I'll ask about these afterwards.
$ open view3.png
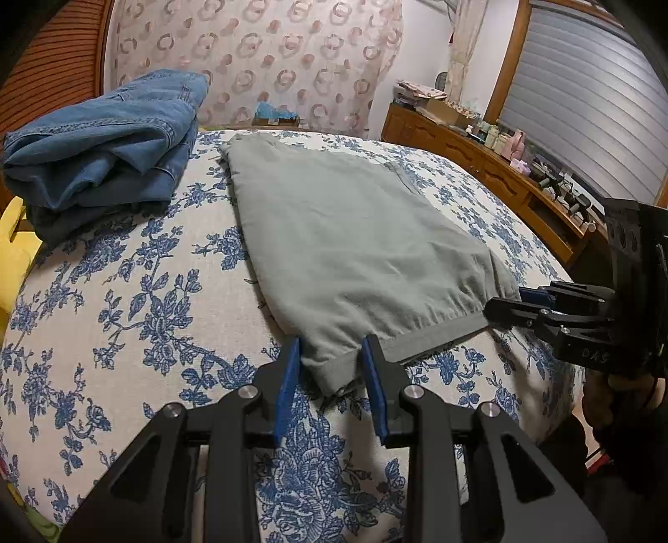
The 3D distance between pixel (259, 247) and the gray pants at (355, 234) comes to 7.1 centimetres.
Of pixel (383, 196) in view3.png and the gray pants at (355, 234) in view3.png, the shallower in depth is the gray pants at (355, 234) in view3.png.
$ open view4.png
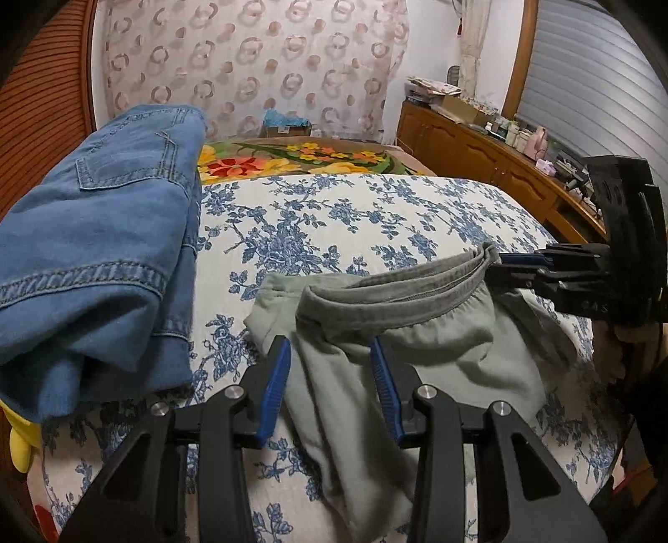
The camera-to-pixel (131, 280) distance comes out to 8.1 centimetres.
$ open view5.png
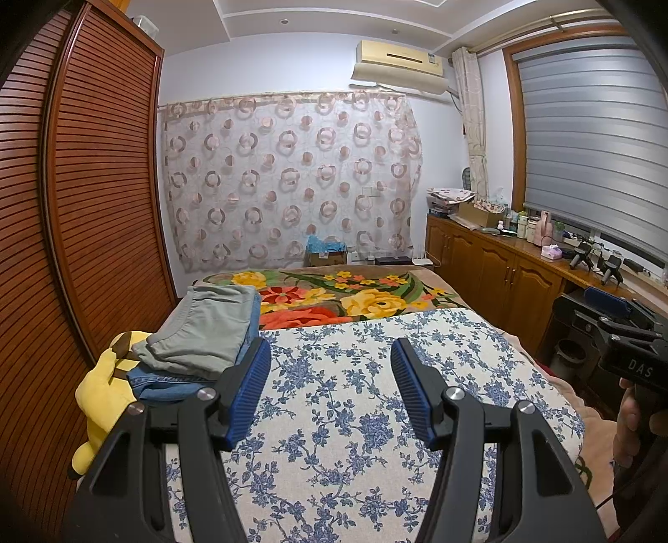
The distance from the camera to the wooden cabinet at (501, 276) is 140.0 centimetres.
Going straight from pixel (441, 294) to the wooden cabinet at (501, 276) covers 57.2 centimetres.
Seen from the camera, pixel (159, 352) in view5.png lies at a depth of 28.2 centimetres.
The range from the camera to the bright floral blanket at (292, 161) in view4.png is 97.7 centimetres.
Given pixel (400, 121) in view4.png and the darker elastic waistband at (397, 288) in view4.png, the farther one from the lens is pixel (400, 121) in view4.png.
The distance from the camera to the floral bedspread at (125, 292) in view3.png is 11.9 centimetres.
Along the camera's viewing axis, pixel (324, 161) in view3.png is 27.5 centimetres out.
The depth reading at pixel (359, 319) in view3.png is 13.2 centimetres.
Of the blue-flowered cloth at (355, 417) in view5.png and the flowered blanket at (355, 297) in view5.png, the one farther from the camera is the flowered blanket.
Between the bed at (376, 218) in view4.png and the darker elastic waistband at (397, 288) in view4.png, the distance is 13.7 centimetres.
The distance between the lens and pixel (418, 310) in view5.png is 111.5 centimetres.
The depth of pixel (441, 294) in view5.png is 123.0 centimetres.
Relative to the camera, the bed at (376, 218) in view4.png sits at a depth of 25.6 centimetres.
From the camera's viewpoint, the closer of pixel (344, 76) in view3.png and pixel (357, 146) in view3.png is pixel (357, 146) in view3.png.
